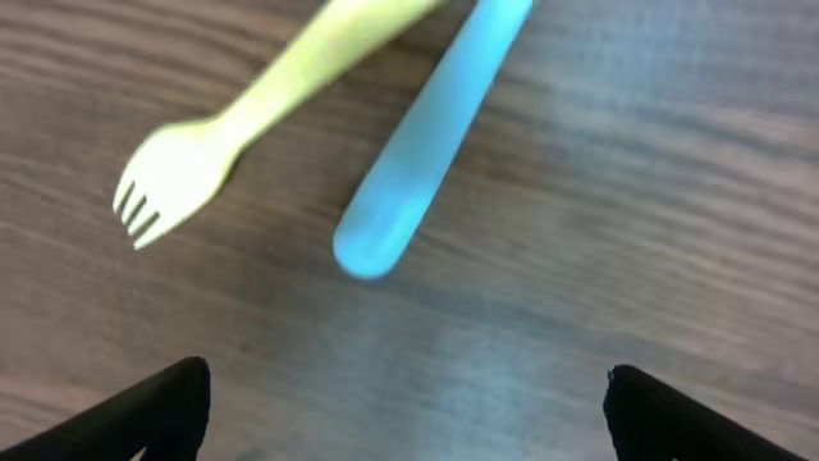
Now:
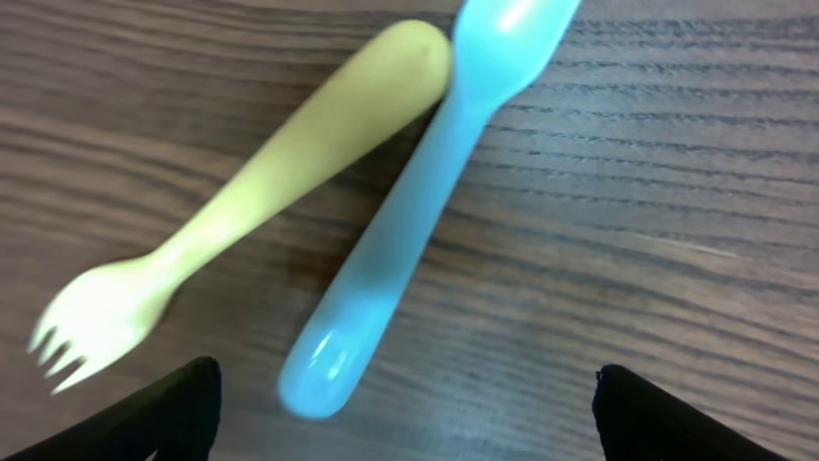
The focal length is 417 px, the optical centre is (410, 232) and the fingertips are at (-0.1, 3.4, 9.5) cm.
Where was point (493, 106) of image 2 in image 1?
out of view
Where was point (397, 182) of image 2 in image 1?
[440, 64]
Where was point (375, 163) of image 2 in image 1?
[421, 38]
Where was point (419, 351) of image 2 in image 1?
[465, 218]
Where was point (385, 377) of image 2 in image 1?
[432, 243]
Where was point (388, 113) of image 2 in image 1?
out of view
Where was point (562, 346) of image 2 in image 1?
[607, 217]
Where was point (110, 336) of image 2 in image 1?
[183, 193]
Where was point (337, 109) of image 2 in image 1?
out of view
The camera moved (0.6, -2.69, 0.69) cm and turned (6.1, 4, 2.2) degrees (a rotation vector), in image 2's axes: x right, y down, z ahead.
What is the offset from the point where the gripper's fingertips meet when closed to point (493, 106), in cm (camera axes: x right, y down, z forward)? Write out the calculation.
Same point in image 1: out of view, so can't triangulate
Depth by eye ≈ 10.5 cm
Right of the camera = (x − centre x) × depth ÷ focal length = (493 − 410) × 10.5 ÷ 417 = 2.1 cm
Down from the camera = (y − centre y) × depth ÷ focal length = (106 − 232) × 10.5 ÷ 417 = -3.2 cm
Offset = (right, down, depth) − fingertips = (2.1, -3.2, 10.5) − (-0.1, 3.4, 9.5) = (2.2, -6.6, 1.0) cm
If I closed now, would that point be between the fingertips? no
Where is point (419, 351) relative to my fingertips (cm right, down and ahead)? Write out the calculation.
Same point in image 1: (465, 218)
Lens distortion: small
With the camera's turn undone = (465, 218) rotated by (-6.1, -4, -2.2) degrees = (436, 261)
Shift in y = 261 − 351 = -90 px
Pixels from centre = 261 − 232 = 29 px
Depth = (focal length × move down − pixels from centre × move ahead) ÷ shift = (417 × (-2.69) − 29 × 0.69) ÷ (-90) = (-1121.73 − 20.01) ÷ (-90) = -1141.74 ÷ (-90) = 12.7 cm
Right of the camera = (x − centre x) × depth ÷ focal length = (419 − 410) × 12.7 ÷ 417 = 0.3 cm
Down from the camera = (y − centre y) × depth ÷ focal length = (351 − 232) × 12.7 ÷ 417 = 3.6 cm
Offset = (right, down, depth) − fingertips = (0.3, 3.6, 12.7) − (-0.1, 3.4, 9.5) = (0.4, 0.2, 3.2) cm
If I closed now, would that point be between the fingertips? no
